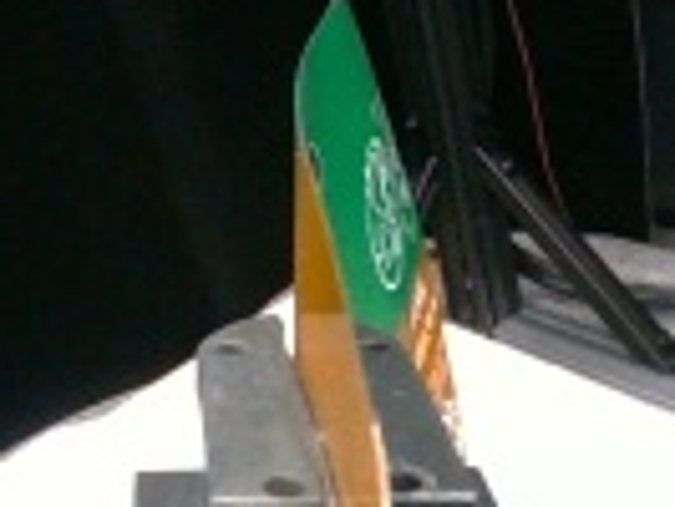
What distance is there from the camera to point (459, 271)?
1.606 m

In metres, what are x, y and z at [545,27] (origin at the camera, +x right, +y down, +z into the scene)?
(0.292, -0.321, 1.660)

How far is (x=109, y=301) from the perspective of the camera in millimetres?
1407

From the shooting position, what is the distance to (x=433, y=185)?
152.1 cm

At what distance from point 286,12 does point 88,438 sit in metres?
1.035

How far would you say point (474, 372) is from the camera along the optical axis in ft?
1.710

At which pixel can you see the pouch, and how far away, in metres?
[352, 484], 0.076 metres

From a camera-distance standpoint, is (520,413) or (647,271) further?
(647,271)

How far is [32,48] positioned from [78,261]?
0.897 feet

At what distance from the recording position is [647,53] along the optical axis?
167.4cm

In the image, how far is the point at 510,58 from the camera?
1.676 m

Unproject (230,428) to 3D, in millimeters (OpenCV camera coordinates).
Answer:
(-9, 14, 87)

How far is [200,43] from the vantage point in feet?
4.533

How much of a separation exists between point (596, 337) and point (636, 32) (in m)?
0.435

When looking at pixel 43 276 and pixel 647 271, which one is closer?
pixel 43 276

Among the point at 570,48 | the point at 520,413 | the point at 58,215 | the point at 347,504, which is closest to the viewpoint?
the point at 347,504

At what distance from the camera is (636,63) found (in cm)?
164.5

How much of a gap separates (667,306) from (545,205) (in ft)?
0.919
